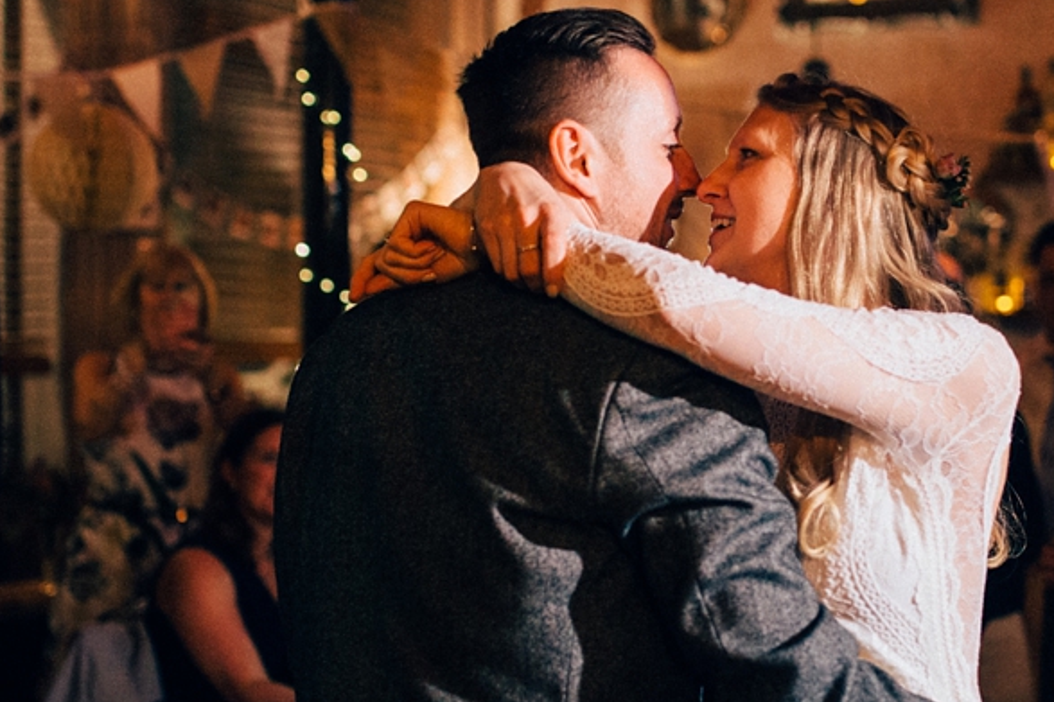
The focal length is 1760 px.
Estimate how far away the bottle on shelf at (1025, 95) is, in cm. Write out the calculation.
Edges: (1030, 67), (1012, 133)
Actual size: about 27.8 cm
Size in pixels = sqrt((1030 - 1012)^2 + (133 - 67)^2) = 68 px
Depth = focal length * actual size / size in pixels = 1760 * 27.8 / 68 = 719.5 cm
